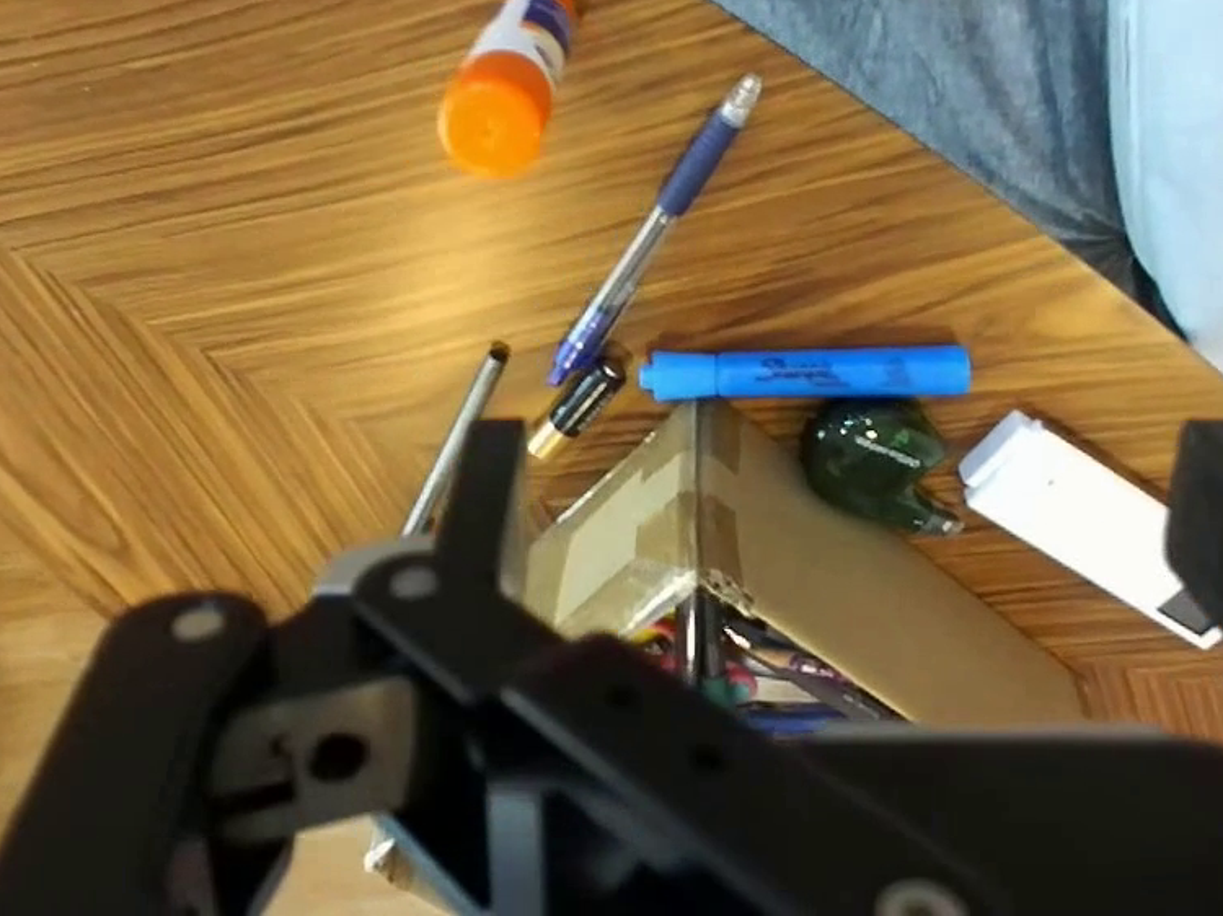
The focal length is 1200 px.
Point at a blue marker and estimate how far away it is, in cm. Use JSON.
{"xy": [804, 374], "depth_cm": 43.8}
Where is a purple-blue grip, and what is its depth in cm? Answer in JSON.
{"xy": [654, 233], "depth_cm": 42.2}
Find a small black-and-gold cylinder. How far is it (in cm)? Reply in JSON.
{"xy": [578, 405], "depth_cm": 45.8}
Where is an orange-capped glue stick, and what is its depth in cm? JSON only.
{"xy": [507, 83], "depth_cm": 30.8}
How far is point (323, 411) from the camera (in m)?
0.473
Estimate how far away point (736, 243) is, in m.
0.425
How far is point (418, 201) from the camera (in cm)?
42.4
